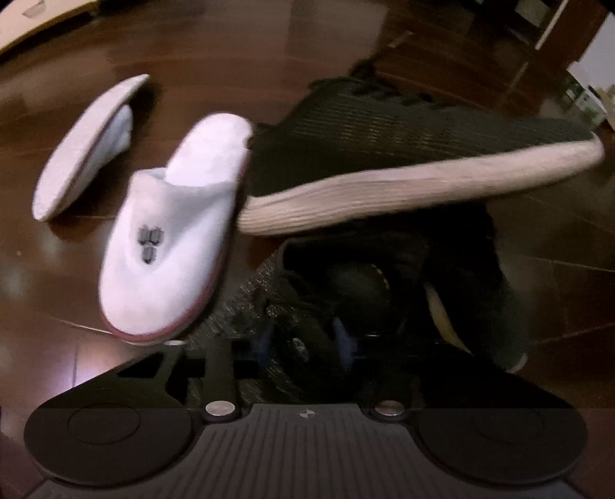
What distance separates the surface at (x=467, y=127) from the camera?
(1) 80 mm (2) 180 mm (3) 120 mm

3

How far does the camera sit from the surface at (x=283, y=451)?
(1) 48 mm (2) 22 mm

1

What's the depth to the surface at (x=252, y=62)?
(1) 181 mm (2) 382 mm

2

Which of the surface at (x=541, y=286) or the surface at (x=530, y=416) is the shorter distance from the camera?
(1) the surface at (x=530, y=416) (2) the surface at (x=541, y=286)

1

